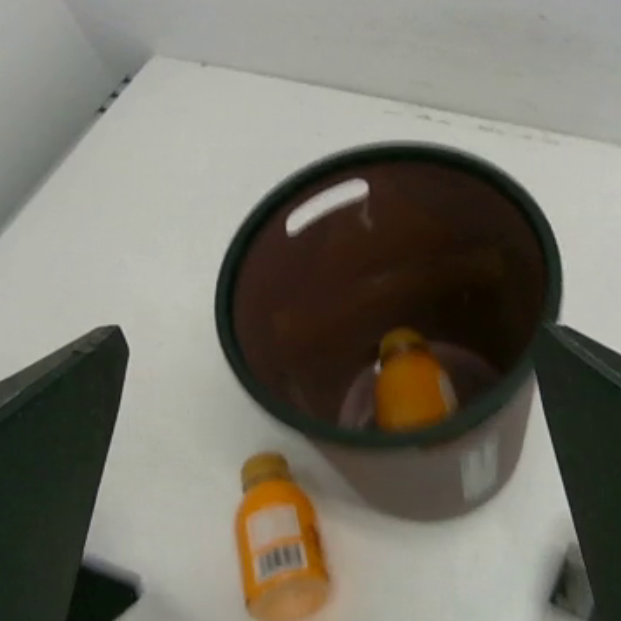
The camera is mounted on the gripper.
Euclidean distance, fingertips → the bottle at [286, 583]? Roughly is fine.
about 0.38 metres
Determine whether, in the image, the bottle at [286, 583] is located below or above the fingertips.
below
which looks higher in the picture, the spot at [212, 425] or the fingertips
the fingertips
